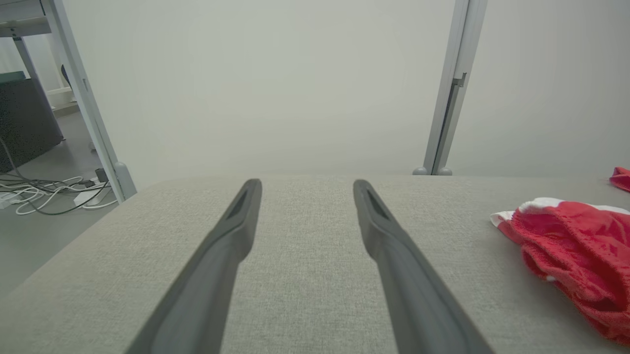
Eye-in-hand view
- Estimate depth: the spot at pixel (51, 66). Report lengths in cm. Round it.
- 221 cm.
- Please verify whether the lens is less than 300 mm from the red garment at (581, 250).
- Yes.
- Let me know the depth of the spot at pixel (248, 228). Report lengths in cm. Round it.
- 8 cm.
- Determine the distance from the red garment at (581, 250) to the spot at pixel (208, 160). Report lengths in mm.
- 803 mm.
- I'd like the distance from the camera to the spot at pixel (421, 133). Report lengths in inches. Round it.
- 26 in.
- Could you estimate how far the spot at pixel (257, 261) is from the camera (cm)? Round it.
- 25 cm.
